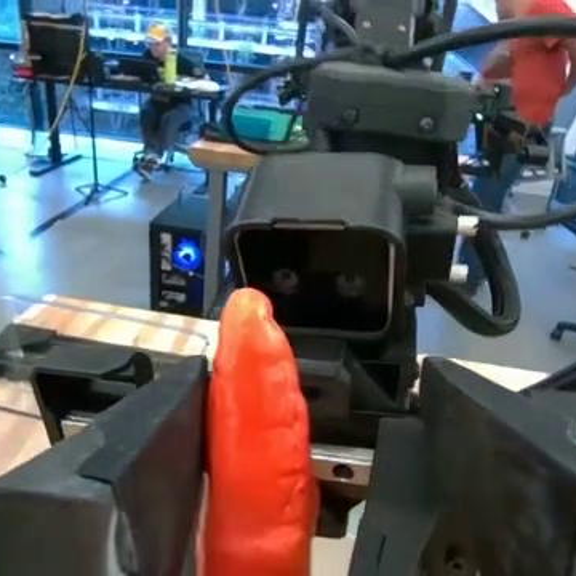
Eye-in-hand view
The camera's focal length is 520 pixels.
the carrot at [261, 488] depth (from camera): 9.2 centimeters
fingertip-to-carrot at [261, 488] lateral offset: left: 1.1 centimeters
